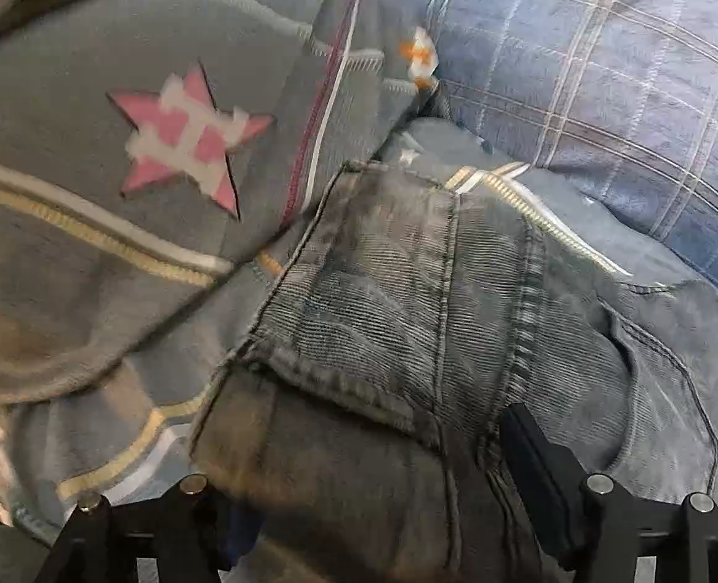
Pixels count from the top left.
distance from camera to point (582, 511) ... 5.9 centimeters
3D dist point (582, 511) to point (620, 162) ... 39.7 centimeters
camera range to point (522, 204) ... 30.8 centimeters
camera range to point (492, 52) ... 33.9 centimeters
